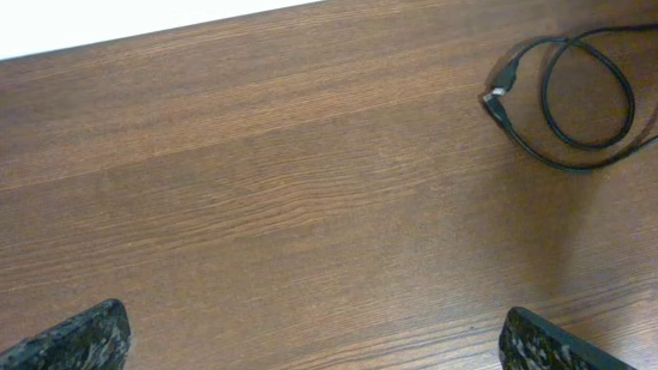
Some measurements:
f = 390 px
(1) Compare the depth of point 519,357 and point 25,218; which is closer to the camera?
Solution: point 519,357
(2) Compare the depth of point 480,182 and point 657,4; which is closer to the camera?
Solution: point 480,182
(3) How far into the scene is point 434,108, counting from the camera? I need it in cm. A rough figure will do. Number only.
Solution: 44
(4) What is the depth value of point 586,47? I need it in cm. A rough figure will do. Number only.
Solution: 47
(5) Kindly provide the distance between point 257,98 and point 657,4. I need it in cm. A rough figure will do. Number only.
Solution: 52
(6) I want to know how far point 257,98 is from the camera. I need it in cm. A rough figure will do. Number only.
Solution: 43
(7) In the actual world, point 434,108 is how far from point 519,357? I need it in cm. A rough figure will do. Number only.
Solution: 38
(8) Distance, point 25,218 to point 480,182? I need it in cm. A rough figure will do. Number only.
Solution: 47
